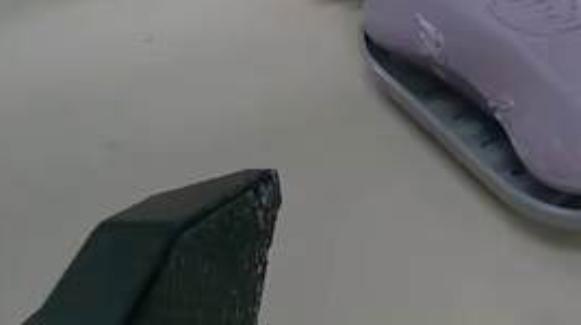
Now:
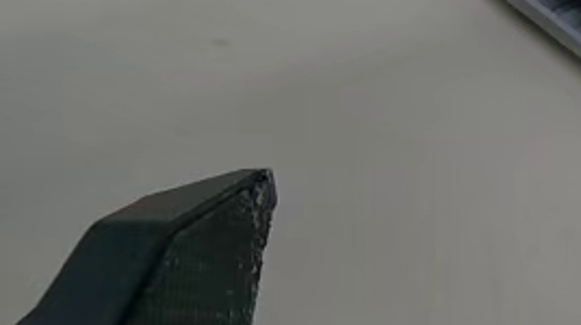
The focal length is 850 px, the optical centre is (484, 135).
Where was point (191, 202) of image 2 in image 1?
on the gripper
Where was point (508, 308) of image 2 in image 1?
out of view
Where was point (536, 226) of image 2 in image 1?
out of view
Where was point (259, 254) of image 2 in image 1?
on the gripper
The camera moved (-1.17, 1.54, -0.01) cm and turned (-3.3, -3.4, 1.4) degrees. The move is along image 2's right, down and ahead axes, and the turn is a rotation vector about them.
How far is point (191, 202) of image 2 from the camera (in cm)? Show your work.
In image 1: it moves with the camera, so can't triangulate
Depth ≈ 8.4 cm
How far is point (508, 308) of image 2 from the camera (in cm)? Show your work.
In image 1: out of view, so can't triangulate
Depth ≈ 15.4 cm
